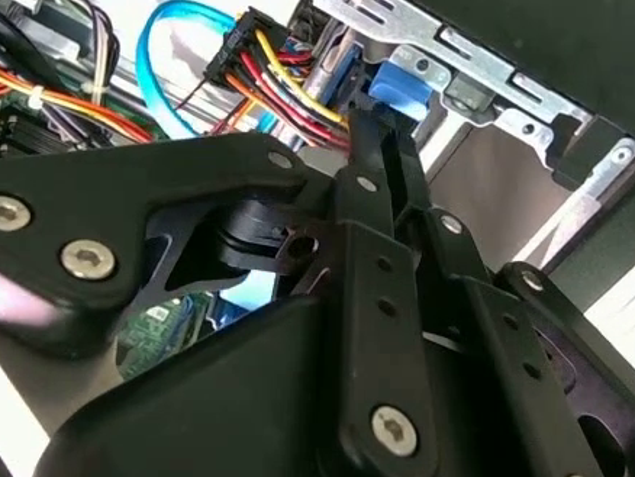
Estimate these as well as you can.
Along the viewing direction, how far away is the blue bracket (mm)? Use a full sentence. -> The camera's distance to the blue bracket comes out to 157 millimetres.
Please tell me how long the blue bracket is. (Unit: mm) Use a full sentence. -> Measured along its longest side, the blue bracket is about 16 millimetres.
How far should the jaws open to grab the blue bracket (mm)? Tell me briefly. -> The breadth of the blue bracket is about 10 millimetres.
